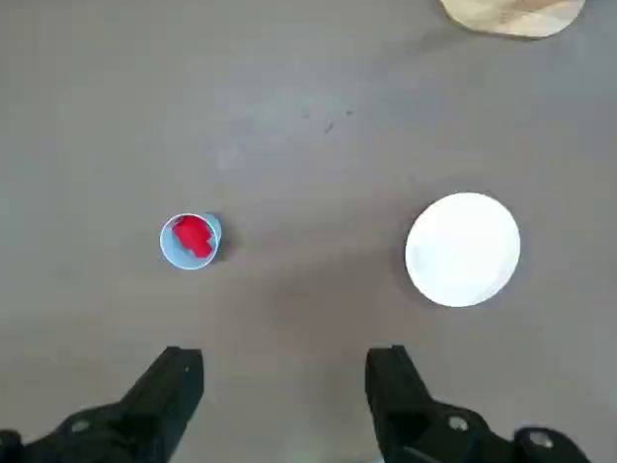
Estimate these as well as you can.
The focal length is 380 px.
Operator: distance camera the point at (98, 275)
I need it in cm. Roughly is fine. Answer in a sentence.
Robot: The point at (98, 275) is at a depth of 60 cm.
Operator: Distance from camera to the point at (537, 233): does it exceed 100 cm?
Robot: no
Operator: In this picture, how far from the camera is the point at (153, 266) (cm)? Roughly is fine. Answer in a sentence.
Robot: Relative to the camera, the point at (153, 266) sits at a depth of 60 cm.
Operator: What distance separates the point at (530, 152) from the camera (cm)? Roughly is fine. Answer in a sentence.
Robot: In camera coordinates, the point at (530, 152) has a depth of 59 cm.
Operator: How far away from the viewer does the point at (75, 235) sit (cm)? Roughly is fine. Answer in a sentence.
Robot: The point at (75, 235) is at a depth of 59 cm.
